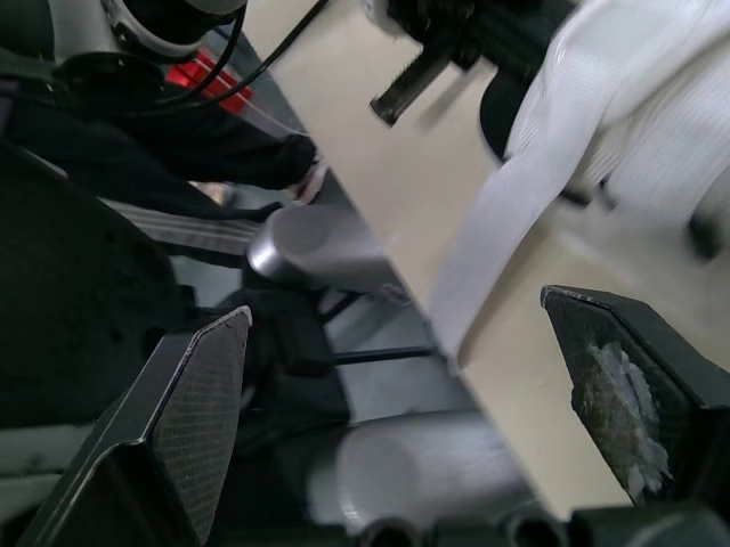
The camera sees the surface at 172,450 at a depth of 2.6 inches.
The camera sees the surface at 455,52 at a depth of 7.4 inches.
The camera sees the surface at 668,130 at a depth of 4.7 inches.
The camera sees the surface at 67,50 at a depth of 10.1 inches.
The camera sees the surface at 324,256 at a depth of 16.3 inches.
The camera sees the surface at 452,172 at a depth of 8.6 inches.
